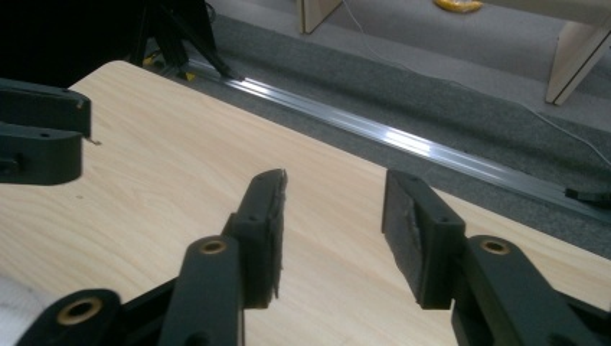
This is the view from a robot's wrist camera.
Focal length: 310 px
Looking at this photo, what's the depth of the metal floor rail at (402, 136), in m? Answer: 1.177 metres
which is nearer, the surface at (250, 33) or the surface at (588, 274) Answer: the surface at (588, 274)
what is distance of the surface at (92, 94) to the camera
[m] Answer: 0.462 metres
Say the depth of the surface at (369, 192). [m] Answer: 0.348 metres
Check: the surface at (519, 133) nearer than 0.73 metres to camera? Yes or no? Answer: no
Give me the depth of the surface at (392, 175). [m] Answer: 0.096 metres
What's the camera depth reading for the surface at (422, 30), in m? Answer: 1.606 metres
